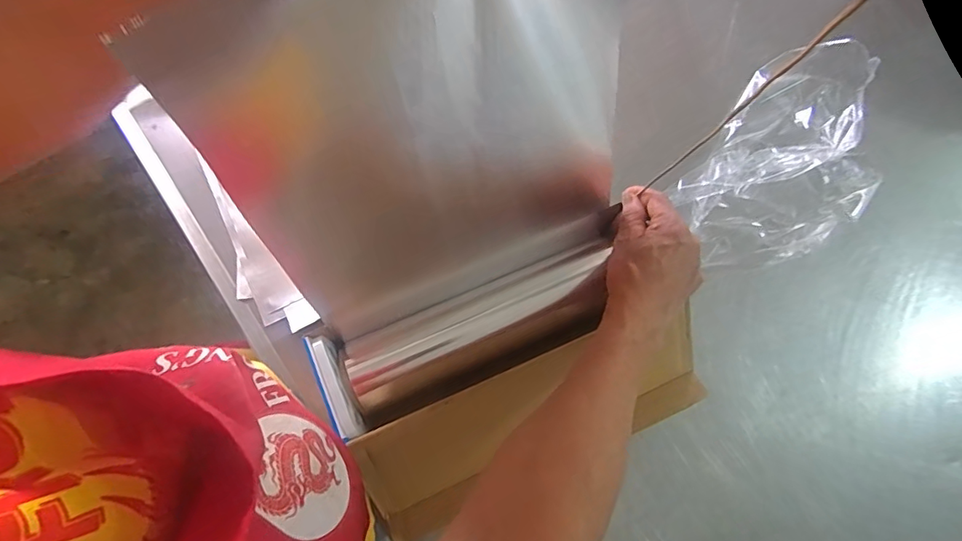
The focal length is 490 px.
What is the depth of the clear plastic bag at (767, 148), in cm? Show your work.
Endpoints: (687, 224), (880, 62)
Physical size ≈ 30.8 cm
Size in pixels = √((880 − 687)² + (224 − 62)²) = 252 px
Depth = focal length × physical size / size in pixels = 490 × 30.8 / 252 = 59.9 cm
